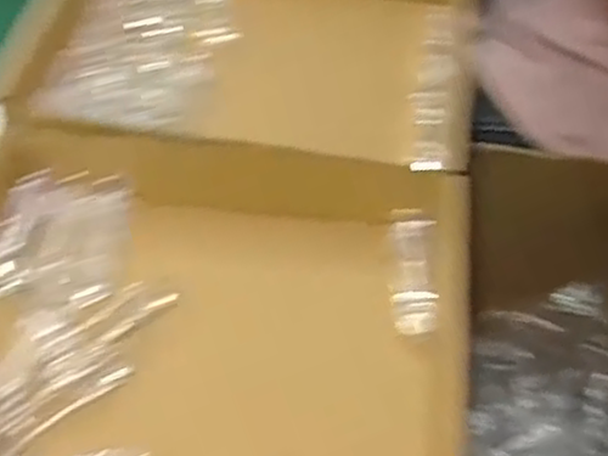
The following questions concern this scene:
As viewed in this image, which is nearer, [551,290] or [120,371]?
[120,371]

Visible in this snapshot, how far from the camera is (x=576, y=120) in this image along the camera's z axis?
842mm

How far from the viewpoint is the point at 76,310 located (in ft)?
1.744

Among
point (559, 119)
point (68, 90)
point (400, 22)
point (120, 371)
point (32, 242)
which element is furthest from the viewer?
point (559, 119)

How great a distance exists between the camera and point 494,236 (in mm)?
936

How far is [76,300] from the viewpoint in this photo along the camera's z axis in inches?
21.13

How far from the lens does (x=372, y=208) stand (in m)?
0.573

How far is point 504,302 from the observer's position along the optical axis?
3.193ft

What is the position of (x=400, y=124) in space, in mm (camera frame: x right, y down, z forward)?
(78, -82, 692)

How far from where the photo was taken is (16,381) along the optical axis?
0.499 meters

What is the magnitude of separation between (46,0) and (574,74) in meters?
0.480

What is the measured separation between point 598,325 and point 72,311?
0.567 meters

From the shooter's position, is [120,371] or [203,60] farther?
[203,60]

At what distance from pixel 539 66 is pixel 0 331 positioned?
56.7 cm

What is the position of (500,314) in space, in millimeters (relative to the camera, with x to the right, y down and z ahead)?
(216, 95, 933)

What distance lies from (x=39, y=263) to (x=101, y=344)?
7.9 centimetres

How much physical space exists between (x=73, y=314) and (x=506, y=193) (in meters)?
0.509

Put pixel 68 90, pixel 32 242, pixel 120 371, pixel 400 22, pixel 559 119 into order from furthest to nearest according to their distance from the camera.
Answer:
pixel 559 119 > pixel 400 22 > pixel 68 90 > pixel 32 242 > pixel 120 371

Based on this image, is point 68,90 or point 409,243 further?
point 68,90

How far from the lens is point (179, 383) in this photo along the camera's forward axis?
0.510 m

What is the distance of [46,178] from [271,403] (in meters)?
0.233

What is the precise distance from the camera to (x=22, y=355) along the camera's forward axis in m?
0.509

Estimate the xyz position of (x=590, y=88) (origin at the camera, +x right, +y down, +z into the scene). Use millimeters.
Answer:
(275, -134, 824)
